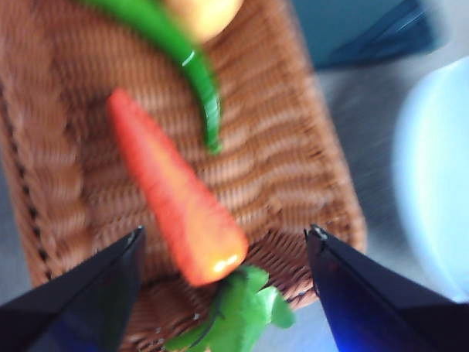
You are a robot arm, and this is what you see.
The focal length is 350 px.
Q1. What is the remaining forward travel for the fingers to reach the carrot seen at (171, 193)?
A1. 69 mm.

Q2. What is the remaining forward travel for the fingers to reach the green pepper seen at (168, 46)?
A2. 145 mm.

Q3. do i go right to grab the carrot seen at (171, 193)? True or false?
A3. False.

Q4. What's the lateral misalignment of the green pepper seen at (168, 46) relative to the jaws?
A4. Left: 42 mm.

